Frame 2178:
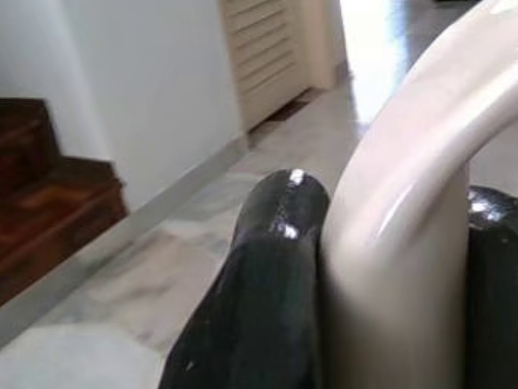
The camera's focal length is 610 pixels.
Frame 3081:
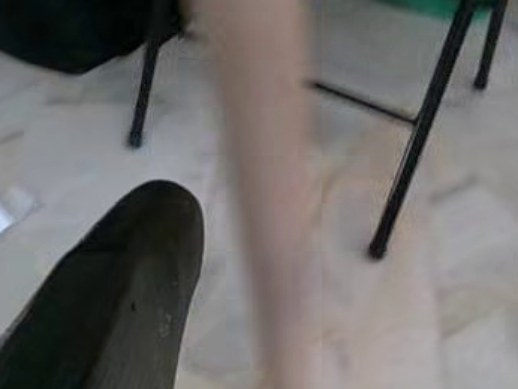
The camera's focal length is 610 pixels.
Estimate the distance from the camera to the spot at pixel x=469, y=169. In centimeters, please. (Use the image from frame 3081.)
Depth: 90.2 cm.
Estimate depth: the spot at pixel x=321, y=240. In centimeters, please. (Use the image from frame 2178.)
I'd estimate 7.3 cm.
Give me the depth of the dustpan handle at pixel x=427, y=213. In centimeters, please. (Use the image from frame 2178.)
6.4 cm, roughly.
